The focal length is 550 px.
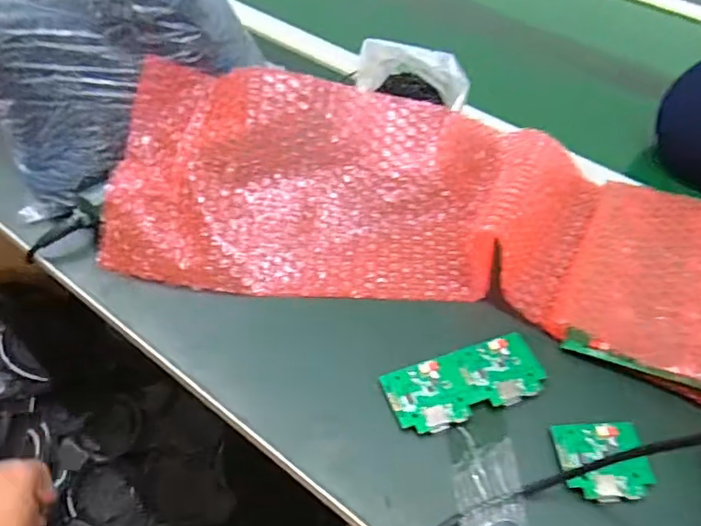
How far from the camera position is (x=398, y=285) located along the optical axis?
18.33 inches

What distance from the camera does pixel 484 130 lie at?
55.9 cm

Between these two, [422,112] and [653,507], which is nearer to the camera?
[653,507]

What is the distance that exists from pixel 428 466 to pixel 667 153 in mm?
471

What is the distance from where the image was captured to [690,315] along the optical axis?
1.382 feet

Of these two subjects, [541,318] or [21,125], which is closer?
[541,318]

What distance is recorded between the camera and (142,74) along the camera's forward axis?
48.8cm

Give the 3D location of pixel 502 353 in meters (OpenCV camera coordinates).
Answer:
(0.116, 0.070, 0.415)

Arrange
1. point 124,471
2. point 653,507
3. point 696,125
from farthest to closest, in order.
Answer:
point 124,471 > point 696,125 > point 653,507

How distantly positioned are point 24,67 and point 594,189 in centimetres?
52.4

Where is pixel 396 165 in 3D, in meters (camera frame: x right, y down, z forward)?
(0.043, -0.089, 0.521)

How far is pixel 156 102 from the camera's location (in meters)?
0.507

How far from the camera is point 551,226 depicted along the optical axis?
504mm

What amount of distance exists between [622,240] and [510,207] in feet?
0.401

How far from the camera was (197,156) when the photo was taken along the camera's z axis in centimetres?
48.3

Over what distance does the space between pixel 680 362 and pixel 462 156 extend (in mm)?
262

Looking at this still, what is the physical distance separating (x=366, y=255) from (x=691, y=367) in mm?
266

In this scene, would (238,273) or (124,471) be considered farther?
(124,471)

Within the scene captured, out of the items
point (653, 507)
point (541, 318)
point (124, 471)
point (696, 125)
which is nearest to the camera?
point (653, 507)

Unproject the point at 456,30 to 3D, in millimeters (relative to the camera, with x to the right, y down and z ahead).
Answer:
(231, -498, 1233)

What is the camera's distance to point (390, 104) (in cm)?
51.4

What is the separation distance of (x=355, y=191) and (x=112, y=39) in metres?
0.242

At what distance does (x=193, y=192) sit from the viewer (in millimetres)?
475
